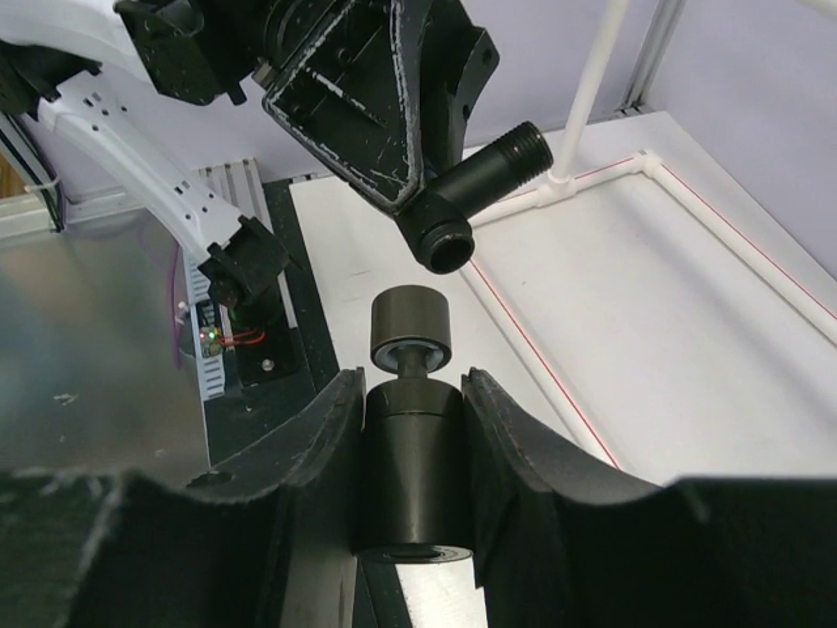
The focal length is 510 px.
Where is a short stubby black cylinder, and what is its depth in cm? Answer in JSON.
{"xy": [413, 520], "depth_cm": 10.0}
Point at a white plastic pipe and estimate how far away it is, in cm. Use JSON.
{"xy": [580, 124], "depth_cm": 67.5}
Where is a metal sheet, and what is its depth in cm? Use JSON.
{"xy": [97, 395], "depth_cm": 59.0}
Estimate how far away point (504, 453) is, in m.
0.08
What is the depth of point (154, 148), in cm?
49.0
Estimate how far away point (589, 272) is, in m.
0.72
